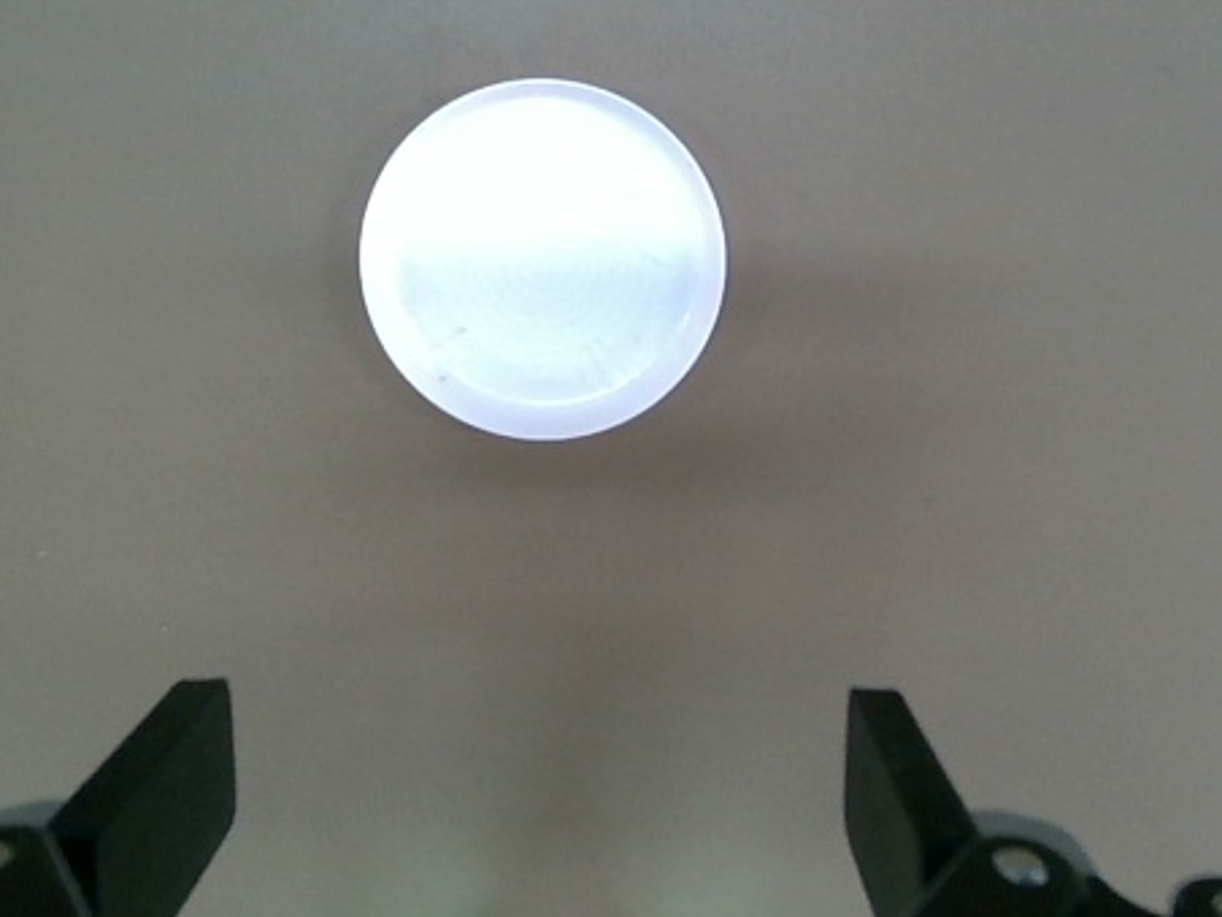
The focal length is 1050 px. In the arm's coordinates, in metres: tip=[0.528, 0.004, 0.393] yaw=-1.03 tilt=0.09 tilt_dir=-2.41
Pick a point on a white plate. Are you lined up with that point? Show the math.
White plate: pixel (542, 244)
Spot straight below the gripper: (575, 291)
Gap right in the image ≈ -0.017 m
Gap up in the image ≈ 0.024 m
Image right, in the arm's axes = (cos(yaw), sin(yaw)) = (cos(-1.03), sin(-1.03)) = (0.515, -0.857)
Image up, in the arm's axes = (-sin(yaw), cos(yaw)) = (0.857, 0.515)
Move = gap right × image right + gap up × image up = -0.017 × (0.515, -0.857) + 0.024 × (0.857, 0.515) = (0.012, 0.027) m
Goal = tip + move = (0.528, 0.004) + (0.012, 0.027) = (0.540, 0.031) m
Length of the move = √(0.012² + 0.027²) = 0.030 m
Lined up (within 0.02 m)? 0.030 ≥ 0.02, so no
